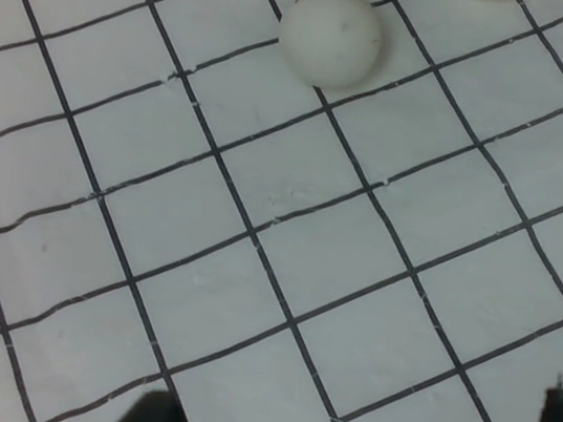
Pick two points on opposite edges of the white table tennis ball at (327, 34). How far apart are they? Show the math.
True size ≈ 3.8 cm
Endpoints: (293, 5), (370, 70)
Size in pixels = √((370 − 293)² + (70 − 5)²) = 101 px
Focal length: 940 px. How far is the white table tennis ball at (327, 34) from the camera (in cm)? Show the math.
Distance from the camera = focal length × true size / size in pixels = 940 × 3.8 / 101 = 35.4 cm
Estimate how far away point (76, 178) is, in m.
0.37
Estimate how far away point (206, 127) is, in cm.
37.7
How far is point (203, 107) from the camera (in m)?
0.38
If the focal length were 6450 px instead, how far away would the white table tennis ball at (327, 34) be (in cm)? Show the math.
Distance from the camera = focal length × true size / size in pixels = 6450 × 3.8 / 101 = 242.7 cm
